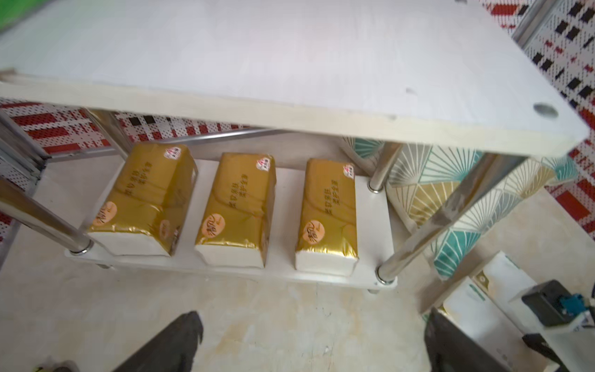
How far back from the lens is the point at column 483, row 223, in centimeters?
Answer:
About 34.8cm from the camera.
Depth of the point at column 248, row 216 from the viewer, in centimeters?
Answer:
Depth: 31.8cm.
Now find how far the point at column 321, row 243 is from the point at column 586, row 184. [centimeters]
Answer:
I'd say 69.3cm.
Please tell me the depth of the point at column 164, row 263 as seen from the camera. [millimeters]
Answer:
I'd estimate 354mm.
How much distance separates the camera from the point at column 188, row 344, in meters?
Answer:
Around 0.093m.
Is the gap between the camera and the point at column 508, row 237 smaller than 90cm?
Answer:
yes
